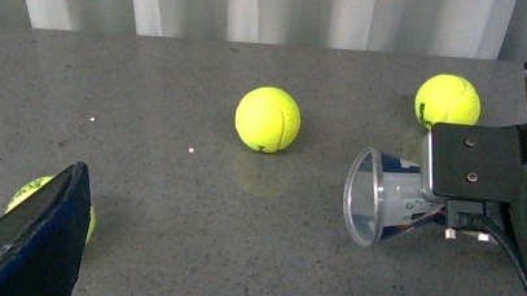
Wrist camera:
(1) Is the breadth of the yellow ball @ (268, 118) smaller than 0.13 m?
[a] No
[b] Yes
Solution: b
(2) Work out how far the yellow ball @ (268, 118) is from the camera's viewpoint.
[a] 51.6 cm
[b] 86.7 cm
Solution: a
